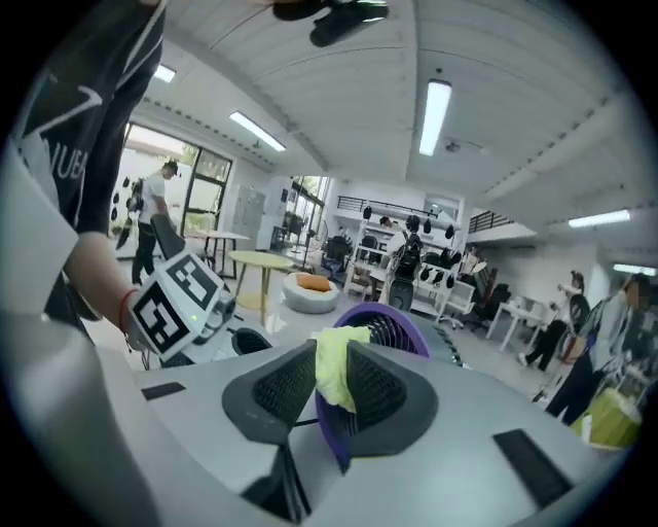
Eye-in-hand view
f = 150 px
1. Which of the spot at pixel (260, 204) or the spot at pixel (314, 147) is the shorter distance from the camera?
the spot at pixel (314, 147)
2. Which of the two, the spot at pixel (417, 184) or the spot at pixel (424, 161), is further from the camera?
the spot at pixel (417, 184)
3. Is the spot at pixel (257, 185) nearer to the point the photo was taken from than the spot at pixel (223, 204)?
no
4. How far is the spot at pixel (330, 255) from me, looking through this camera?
11.9ft
